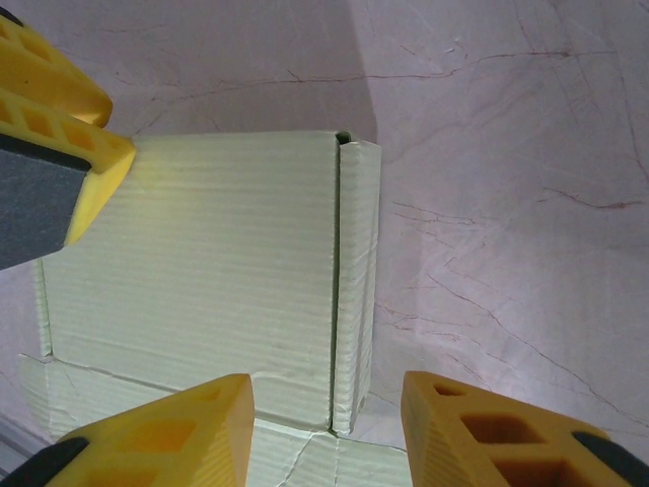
Looking through the camera, the surface at column 79, row 53 is about 201 millimeters away.
The real-world distance between the paper box seen at column 203, row 264 and the surface at column 178, row 57 is approximately 102 millimeters.
In camera coordinates, the paper box seen at column 203, row 264 has a depth of 146 millimeters.
